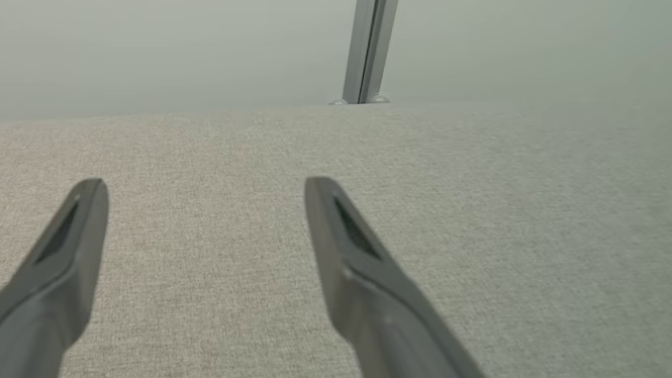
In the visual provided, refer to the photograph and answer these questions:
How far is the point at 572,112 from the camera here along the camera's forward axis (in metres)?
0.557

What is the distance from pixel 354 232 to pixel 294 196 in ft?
0.852

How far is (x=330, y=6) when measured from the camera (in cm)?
72.7

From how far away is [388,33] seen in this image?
785mm

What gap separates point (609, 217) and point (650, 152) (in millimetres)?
144

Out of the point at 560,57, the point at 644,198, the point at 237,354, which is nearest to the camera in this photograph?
the point at 237,354

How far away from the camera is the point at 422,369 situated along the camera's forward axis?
71 millimetres

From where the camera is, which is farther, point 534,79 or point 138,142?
point 534,79

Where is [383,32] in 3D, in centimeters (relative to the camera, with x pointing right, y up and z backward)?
(7.2, 24.0, -78.2)

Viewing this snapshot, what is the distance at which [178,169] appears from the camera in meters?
0.364

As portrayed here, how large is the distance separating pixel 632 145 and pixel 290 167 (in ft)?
1.015

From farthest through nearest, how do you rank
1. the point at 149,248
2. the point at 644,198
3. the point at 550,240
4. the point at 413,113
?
the point at 413,113
the point at 644,198
the point at 550,240
the point at 149,248

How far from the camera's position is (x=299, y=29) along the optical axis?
732 mm

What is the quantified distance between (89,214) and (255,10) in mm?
664

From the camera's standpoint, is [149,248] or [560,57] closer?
[149,248]

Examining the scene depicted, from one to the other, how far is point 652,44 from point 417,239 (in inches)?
31.35

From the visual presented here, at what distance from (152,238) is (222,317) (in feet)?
0.245

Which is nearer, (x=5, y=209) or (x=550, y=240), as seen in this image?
(x=5, y=209)

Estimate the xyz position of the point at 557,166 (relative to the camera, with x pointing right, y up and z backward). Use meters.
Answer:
(0.168, 0.020, -0.439)

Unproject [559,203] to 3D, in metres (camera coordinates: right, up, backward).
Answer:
(0.149, -0.008, -0.390)

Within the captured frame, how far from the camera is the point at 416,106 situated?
0.531 metres

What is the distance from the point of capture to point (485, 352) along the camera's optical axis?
276 mm

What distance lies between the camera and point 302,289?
0.934ft
